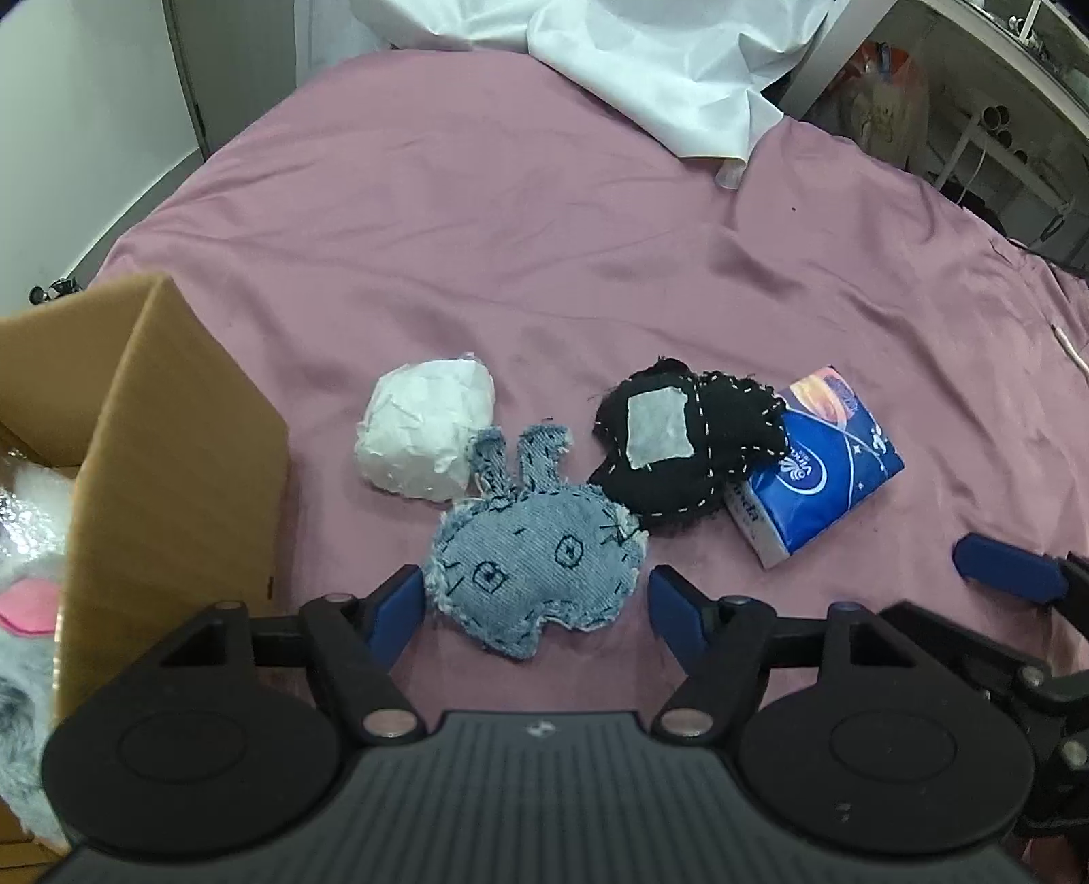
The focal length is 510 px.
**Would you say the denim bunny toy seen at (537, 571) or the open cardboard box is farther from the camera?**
denim bunny toy

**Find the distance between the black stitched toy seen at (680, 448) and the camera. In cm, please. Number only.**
15.0

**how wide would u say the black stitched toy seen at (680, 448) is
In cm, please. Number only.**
6.1

